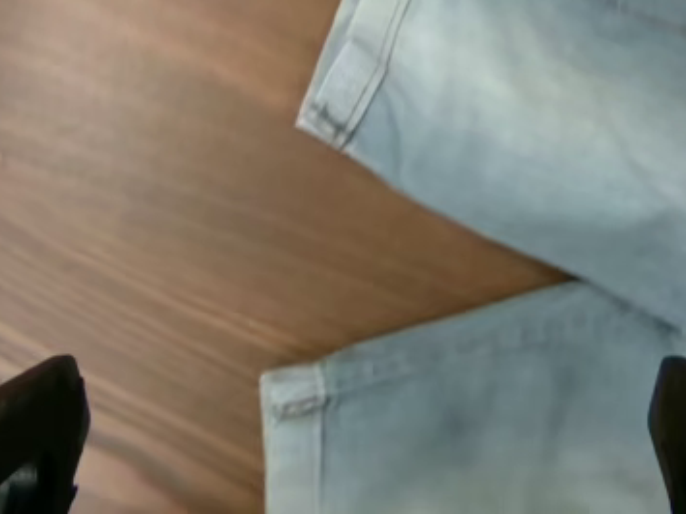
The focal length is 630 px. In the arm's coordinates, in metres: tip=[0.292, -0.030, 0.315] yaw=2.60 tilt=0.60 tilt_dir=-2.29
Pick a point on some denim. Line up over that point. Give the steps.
Denim: at (657, 136)
Going straight down, the gripper lands at: (311, 280)
Gap right in the image ≈ 0.251 m
Gap up in the image ≈ 0.106 m
Image right, in the arm's axes = (cos(yaw), sin(yaw)) = (cos(2.60), sin(2.60)) = (-0.857, 0.516)
Image up, in the arm's axes = (-sin(yaw), cos(yaw)) = (-0.516, -0.857)
Move = gap right × image right + gap up × image up = 0.251 × (-0.857, 0.516) + 0.106 × (-0.516, -0.857) = (-0.270, 0.039) m
Target = tip + move = (0.292, -0.030) + (-0.270, 0.039) = (0.022, 0.009) m
Distance to move = √((-0.270)² + 0.039²) = 0.273 m
Lined up to begin with (within 0.02 m)? 0.273 ≥ 0.02, so no
